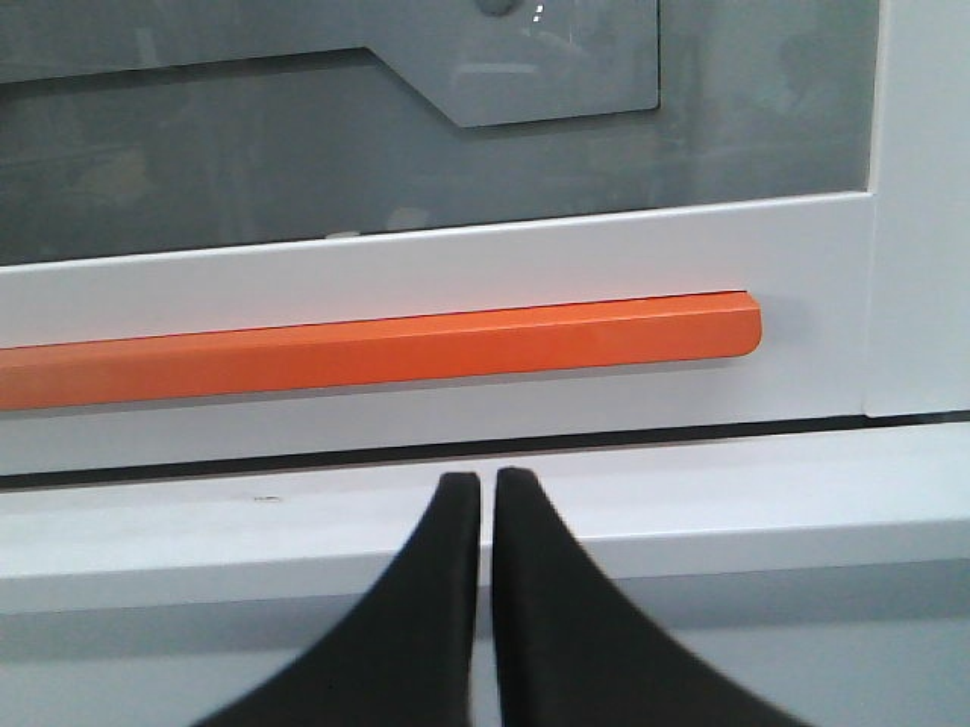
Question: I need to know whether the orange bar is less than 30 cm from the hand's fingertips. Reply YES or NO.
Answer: YES

